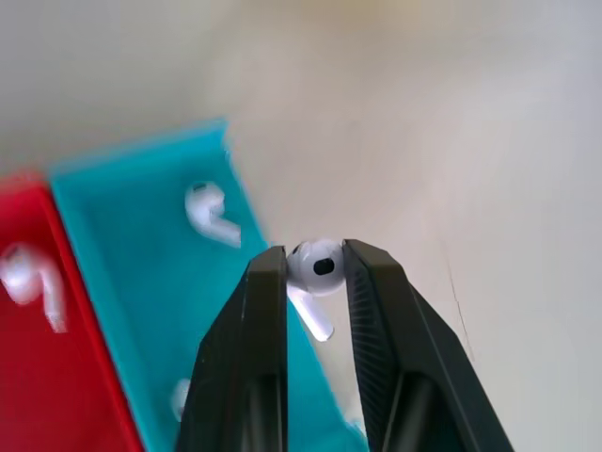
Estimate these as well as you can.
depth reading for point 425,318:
3 inches
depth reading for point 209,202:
7 inches
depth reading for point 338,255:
4 inches
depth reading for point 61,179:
6 inches
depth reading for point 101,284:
6 inches
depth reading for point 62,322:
6 inches
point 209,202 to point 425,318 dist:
5 inches
